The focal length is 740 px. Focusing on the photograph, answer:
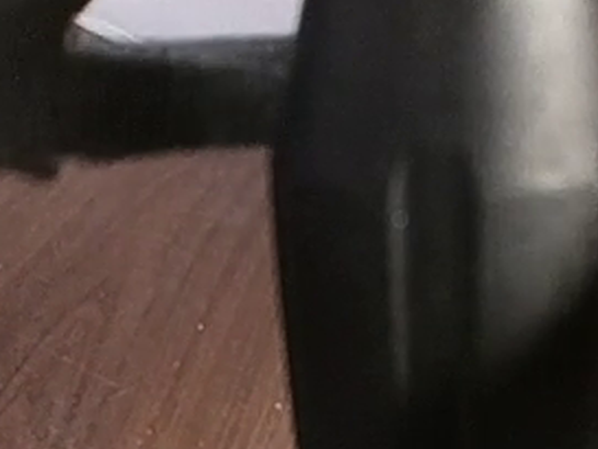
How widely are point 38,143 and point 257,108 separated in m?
0.03

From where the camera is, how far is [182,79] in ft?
0.26

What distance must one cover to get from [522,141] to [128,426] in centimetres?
31.6

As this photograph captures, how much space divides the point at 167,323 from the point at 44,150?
32.0 centimetres

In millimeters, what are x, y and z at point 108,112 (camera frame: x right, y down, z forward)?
(-20, -12, 74)

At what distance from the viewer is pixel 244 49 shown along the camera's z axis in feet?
0.28

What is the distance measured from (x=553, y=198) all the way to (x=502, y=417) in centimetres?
1.6

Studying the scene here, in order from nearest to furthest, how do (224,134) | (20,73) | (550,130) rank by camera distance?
(550,130), (20,73), (224,134)

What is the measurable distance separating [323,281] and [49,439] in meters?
0.30

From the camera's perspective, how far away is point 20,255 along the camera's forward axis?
0.38 meters

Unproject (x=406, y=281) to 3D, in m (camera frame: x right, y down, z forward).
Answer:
(0.006, 0.003, 0.042)

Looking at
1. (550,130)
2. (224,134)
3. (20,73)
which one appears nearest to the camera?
(550,130)

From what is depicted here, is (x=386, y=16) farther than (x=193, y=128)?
No

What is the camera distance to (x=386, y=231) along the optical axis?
0.04 metres

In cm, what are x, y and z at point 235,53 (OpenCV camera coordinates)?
(-0.8, -1.9, 8.3)

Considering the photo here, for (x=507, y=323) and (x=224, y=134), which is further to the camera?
(x=224, y=134)

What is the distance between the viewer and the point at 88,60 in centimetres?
7.0

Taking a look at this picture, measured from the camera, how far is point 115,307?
1.240ft

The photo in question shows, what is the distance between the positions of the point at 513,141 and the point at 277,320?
37.9 cm

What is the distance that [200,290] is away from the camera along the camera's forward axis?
1.343 ft

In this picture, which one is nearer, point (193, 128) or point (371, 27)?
point (371, 27)

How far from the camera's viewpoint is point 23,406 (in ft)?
1.03

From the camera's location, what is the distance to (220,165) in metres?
0.51
